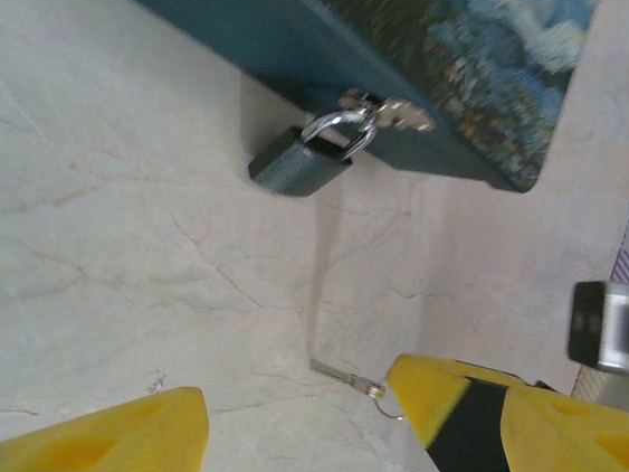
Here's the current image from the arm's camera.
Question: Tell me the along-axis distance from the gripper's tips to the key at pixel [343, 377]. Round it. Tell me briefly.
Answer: Still 12 cm.

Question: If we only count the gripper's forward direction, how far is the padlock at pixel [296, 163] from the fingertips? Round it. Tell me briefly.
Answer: 9 cm or so.

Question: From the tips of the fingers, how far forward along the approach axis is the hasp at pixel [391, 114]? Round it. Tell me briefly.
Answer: About 8 cm.

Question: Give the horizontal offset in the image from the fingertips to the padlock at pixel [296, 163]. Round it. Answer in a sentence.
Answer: That's 2 cm left.

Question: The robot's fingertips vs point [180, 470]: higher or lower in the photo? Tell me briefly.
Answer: The robot's fingertips are higher in the photo.

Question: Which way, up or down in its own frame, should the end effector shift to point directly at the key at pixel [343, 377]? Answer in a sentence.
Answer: Move down.

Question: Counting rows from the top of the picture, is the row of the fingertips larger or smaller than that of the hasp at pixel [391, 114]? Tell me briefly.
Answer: The row number is larger for the fingertips.

